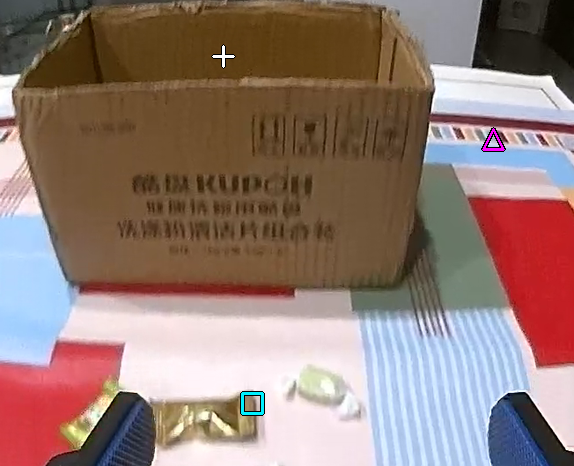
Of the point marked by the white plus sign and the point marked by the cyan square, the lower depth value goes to the point marked by the cyan square.
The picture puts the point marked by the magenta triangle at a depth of 535mm.
